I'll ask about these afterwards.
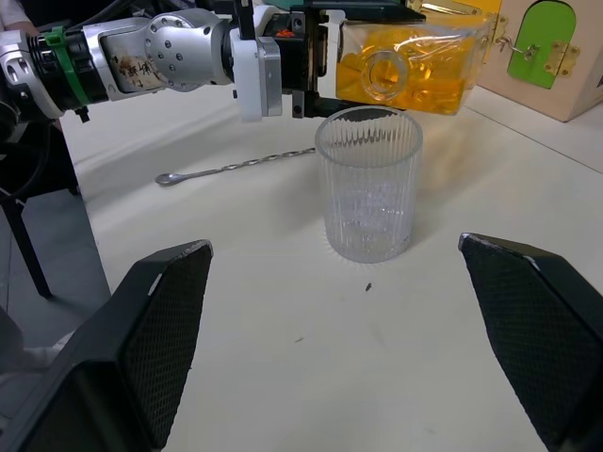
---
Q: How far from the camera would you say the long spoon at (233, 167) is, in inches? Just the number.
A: 14.6
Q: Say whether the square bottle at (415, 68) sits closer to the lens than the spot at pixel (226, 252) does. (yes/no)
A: yes
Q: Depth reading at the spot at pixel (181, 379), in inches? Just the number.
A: 3.1
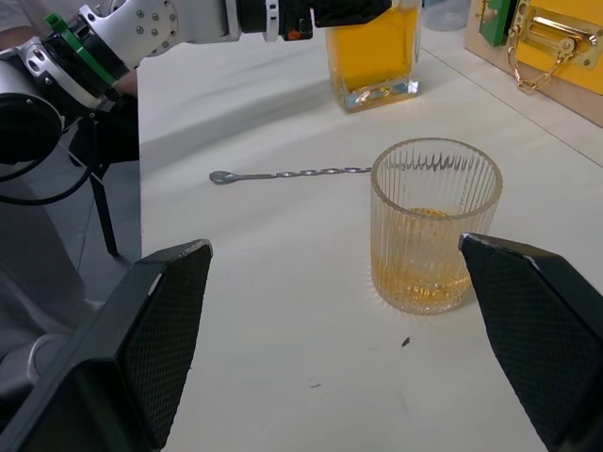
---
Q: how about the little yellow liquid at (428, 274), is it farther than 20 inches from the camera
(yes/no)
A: no
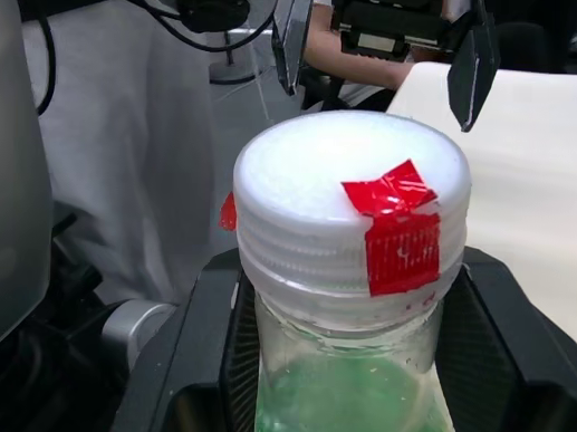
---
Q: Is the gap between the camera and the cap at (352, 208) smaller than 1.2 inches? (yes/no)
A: no
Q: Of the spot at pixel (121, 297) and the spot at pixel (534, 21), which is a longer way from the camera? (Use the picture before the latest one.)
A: spot at pixel (534, 21)
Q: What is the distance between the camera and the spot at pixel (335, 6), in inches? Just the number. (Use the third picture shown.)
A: 7.9
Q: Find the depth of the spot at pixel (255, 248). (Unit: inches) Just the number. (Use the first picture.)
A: 11.8
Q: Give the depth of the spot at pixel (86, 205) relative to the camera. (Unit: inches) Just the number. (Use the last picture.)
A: 25.8
